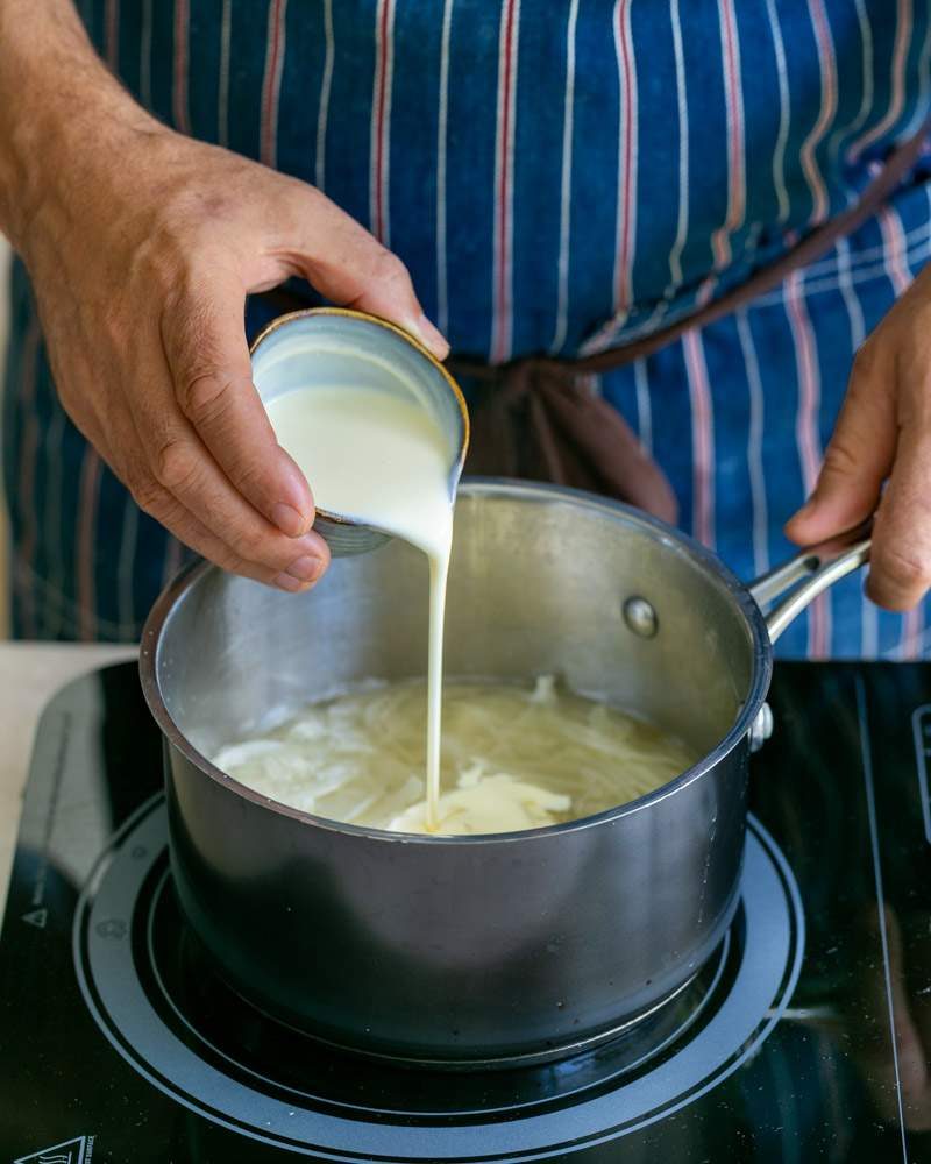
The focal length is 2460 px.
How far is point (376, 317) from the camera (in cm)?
72.1
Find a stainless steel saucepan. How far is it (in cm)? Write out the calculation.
Location: (473, 894)
Edge pixels: (193, 923), (862, 556)
Size in pixels = √((862 - 193)² + (923 - 556)²) = 763 px
True size ≈ 20.8 cm
Distance from the camera = focal length · true size / size in pixels = 2460 · 20.8 / 763 = 67.1 cm
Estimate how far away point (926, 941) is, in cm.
71.2
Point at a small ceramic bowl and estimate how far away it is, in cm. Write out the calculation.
Location: (359, 366)
Edge pixels: (305, 312), (452, 491)
Size in pixels = √((452 - 305)² + (491 - 312)²) = 232 px
True size ≈ 6.9 cm
Distance from the camera = focal length · true size / size in pixels = 2460 · 6.9 / 232 = 73.2 cm
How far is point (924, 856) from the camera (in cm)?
74.5
